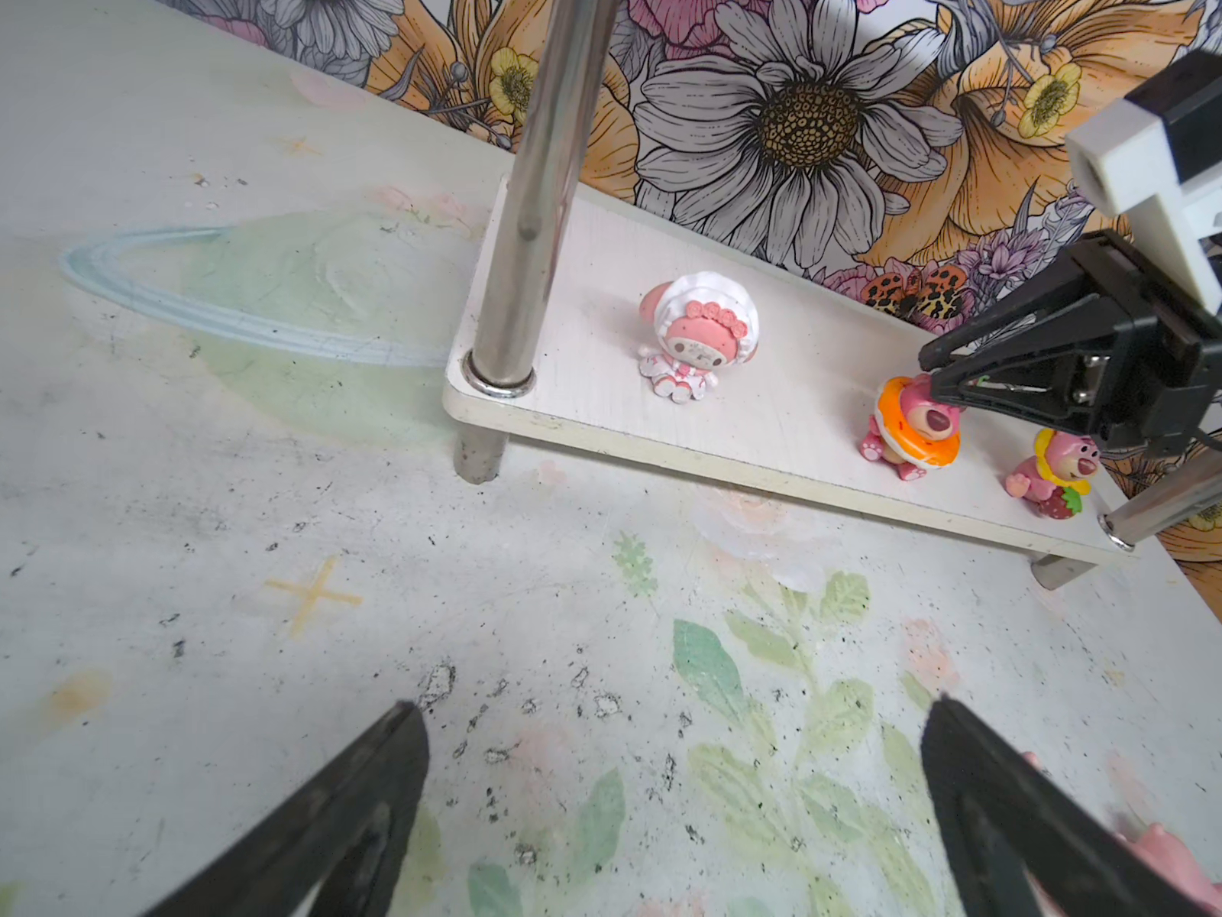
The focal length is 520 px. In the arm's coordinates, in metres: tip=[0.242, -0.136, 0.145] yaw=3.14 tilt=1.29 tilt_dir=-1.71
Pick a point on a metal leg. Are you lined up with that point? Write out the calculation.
Metal leg: pixel (1199, 482)
Spot straight below the gripper: (511, 864)
Offset right in the picture ≈ 0.392 m
Offset up in the picture ≈ 0.195 m
Picture right, in the arm's axes = (cos(yaw), sin(yaw)) = (cos(3.14), sin(3.14)) = (-1.000, 0.002)
Picture up, in the arm's axes = (-sin(yaw), cos(yaw)) = (-0.002, -1.000)
Move = offset right · picture right + offset up · picture up = 0.392 · (-1.000, 0.002) + 0.195 · (-0.002, -1.000) = (-0.392, -0.194) m
Target = tip + move = (0.242, -0.136) + (-0.392, -0.194) = (-0.150, -0.330) m
Distance to move = √((-0.392)² + (-0.194)²) = 0.437 m
Lined up (within 0.02 m)? 0.437 ≥ 0.02, so no
